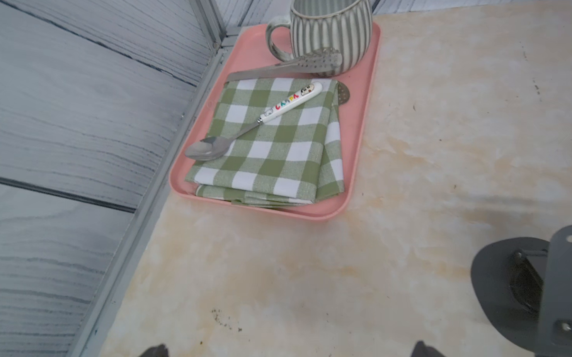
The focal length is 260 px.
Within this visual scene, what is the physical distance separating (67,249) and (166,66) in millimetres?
299

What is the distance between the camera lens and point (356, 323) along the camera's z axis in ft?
0.67

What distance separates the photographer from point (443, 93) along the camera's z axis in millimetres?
315

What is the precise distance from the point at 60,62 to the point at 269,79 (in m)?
0.25

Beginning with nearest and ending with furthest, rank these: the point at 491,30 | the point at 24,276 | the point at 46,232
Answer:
the point at 24,276 → the point at 46,232 → the point at 491,30

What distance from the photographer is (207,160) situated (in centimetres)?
30.6

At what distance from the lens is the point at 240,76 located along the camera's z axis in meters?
0.37

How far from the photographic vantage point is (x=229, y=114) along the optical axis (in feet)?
1.12

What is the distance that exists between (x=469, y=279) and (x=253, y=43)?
0.42m

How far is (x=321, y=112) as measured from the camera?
1.012ft

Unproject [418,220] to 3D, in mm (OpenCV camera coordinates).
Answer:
(123, 38, 241)

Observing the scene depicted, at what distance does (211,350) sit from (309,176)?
17.8 cm

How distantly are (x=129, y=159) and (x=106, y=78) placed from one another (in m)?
0.10

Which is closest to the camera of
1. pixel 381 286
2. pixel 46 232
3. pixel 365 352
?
pixel 365 352

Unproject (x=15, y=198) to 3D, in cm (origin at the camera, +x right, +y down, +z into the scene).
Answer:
(-28.1, 2.0, 26.4)

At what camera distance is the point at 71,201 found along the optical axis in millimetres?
307

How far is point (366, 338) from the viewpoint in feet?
0.65

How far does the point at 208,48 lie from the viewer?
515 mm

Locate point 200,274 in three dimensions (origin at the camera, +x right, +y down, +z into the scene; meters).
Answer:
(-0.086, 0.092, 0.251)

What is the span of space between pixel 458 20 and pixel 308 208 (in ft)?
1.09

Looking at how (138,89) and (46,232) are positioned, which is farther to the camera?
(138,89)
